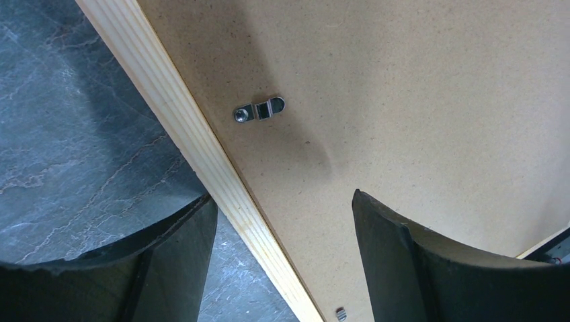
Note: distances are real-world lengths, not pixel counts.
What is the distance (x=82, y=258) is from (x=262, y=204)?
93 millimetres

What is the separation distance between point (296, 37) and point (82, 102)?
8.7cm

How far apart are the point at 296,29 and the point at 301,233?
116 millimetres

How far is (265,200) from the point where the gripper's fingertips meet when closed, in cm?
1.3

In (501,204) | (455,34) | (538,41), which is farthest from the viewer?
(501,204)

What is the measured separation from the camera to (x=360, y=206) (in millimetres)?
135

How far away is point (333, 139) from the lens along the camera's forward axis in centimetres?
15.0

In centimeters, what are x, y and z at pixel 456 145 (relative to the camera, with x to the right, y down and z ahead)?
(10.9, -1.1, 18.8)

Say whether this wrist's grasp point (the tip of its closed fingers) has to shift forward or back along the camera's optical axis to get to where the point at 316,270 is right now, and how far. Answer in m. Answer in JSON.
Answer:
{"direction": "forward", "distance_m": 0.055}

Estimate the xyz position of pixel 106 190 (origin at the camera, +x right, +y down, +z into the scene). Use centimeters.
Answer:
(-8.2, 1.3, 13.0)

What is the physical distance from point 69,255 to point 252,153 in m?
0.101

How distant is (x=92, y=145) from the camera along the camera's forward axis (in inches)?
4.66

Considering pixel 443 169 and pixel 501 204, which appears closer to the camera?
pixel 443 169

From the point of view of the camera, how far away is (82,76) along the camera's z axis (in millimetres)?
105

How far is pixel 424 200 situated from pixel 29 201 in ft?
0.733

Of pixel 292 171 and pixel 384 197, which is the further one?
pixel 384 197

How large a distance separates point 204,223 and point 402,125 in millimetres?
117

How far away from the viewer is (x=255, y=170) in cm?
14.3

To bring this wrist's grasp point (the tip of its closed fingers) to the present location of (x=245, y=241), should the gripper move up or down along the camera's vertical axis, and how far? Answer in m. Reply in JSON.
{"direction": "down", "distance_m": 0.023}

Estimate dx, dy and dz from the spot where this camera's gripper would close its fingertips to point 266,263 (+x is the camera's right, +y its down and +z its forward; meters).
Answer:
(-0.011, 0.040, 0.018)

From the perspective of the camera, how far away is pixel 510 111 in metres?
0.191

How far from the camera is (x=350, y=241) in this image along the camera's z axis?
201 millimetres

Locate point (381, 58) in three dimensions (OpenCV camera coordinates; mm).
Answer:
(43, -49, 136)

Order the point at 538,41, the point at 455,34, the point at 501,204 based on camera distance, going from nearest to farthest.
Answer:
the point at 455,34, the point at 538,41, the point at 501,204

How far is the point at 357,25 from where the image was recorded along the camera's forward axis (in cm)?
12.3

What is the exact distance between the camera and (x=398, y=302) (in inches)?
3.56

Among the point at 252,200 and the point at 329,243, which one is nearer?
the point at 252,200
